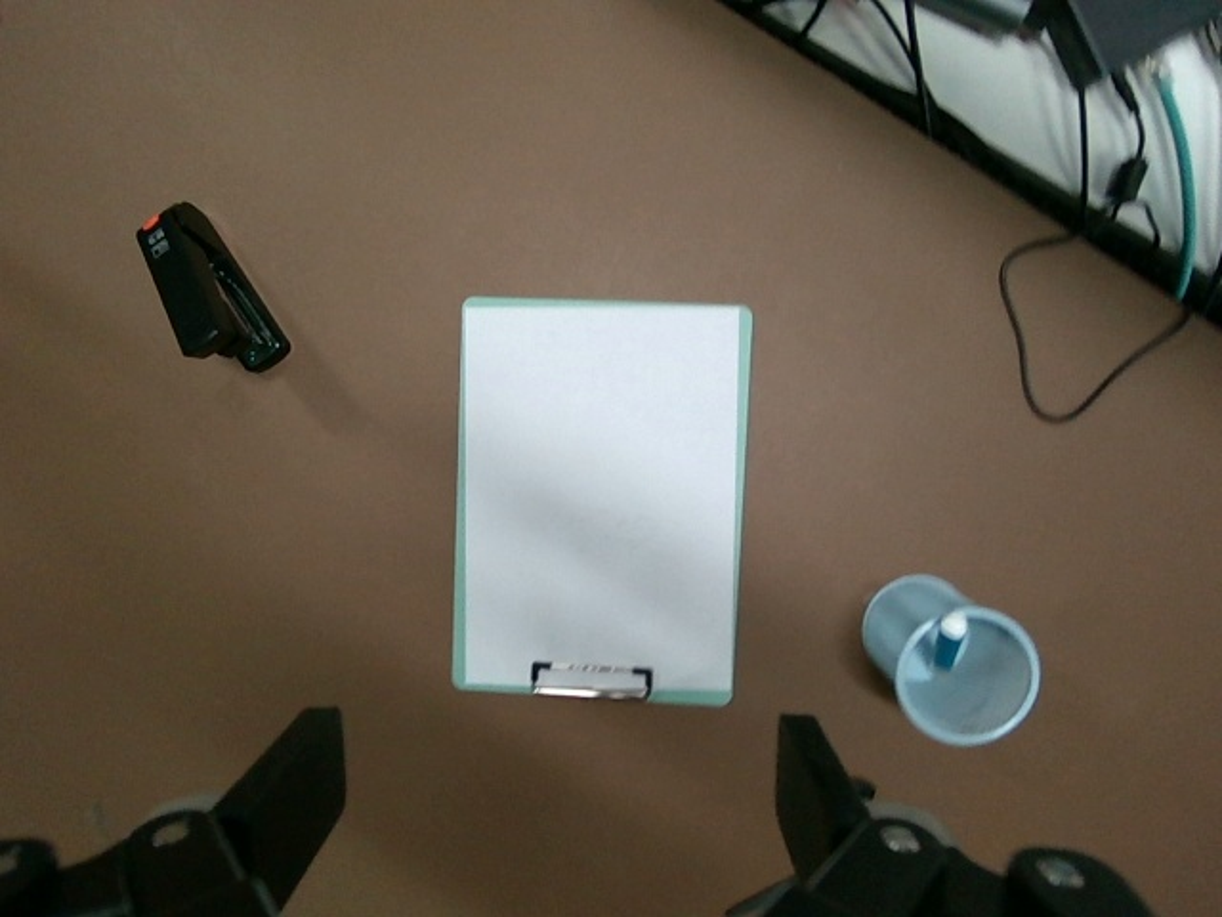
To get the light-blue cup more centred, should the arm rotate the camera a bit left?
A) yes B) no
B)
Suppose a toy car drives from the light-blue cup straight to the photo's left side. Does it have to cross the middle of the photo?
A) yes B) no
A)
